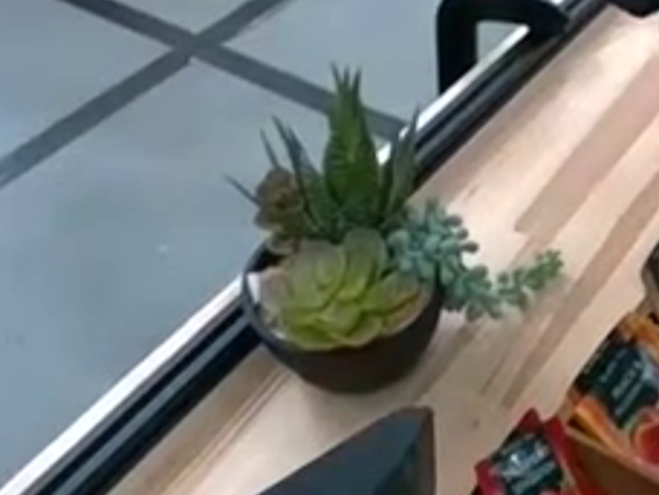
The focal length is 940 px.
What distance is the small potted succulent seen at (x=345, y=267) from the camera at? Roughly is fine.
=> around 46 centimeters
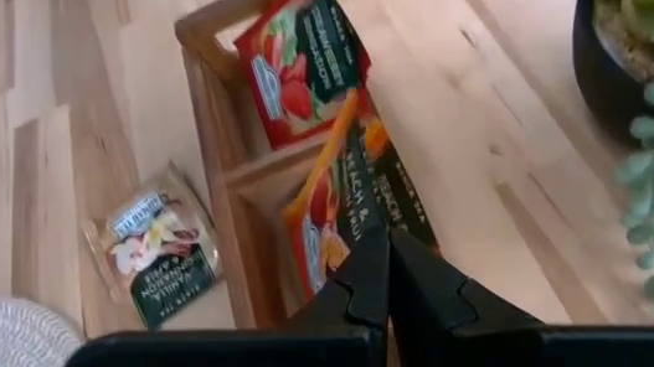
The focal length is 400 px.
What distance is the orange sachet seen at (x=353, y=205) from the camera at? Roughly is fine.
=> around 15 centimeters
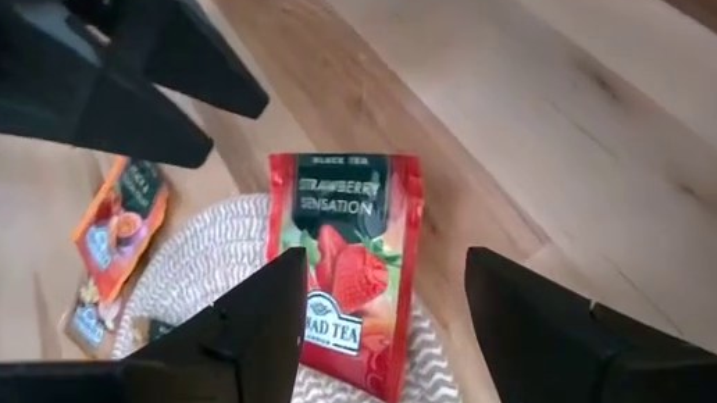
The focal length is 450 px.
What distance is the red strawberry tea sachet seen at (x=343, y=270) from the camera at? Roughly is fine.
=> around 15 centimeters
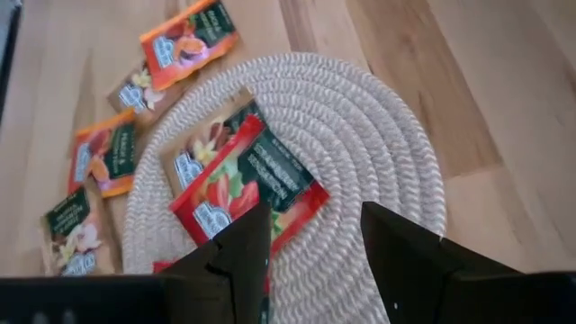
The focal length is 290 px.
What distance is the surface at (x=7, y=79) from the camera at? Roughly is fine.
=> around 32 centimeters
